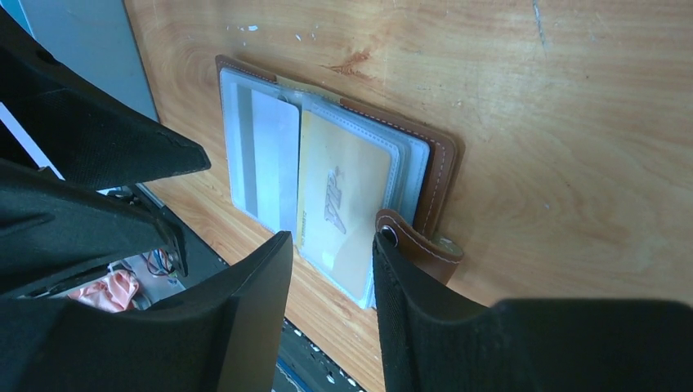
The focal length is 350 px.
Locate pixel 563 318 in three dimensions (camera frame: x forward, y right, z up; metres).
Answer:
(0.032, 0.020, -0.011)

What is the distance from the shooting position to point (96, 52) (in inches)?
11.62

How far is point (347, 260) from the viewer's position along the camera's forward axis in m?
0.177

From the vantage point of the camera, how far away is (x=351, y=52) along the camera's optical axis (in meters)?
0.147

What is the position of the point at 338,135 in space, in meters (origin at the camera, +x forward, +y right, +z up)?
(0.152, -0.002, 0.025)

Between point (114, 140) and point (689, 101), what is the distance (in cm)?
20.5

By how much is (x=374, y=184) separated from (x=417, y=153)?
0.023m

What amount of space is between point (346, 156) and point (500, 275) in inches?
3.06

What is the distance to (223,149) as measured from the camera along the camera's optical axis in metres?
0.262

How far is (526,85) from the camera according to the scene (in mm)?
105

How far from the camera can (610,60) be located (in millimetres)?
89

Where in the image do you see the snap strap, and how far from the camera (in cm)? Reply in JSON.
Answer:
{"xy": [417, 245], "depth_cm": 13.2}

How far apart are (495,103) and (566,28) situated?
0.027m

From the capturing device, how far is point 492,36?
0.107 meters

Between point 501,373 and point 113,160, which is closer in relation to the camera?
point 501,373

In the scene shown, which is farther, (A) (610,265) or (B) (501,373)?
(A) (610,265)

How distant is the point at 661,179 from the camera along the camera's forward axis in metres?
0.090

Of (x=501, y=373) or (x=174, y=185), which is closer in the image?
(x=501, y=373)
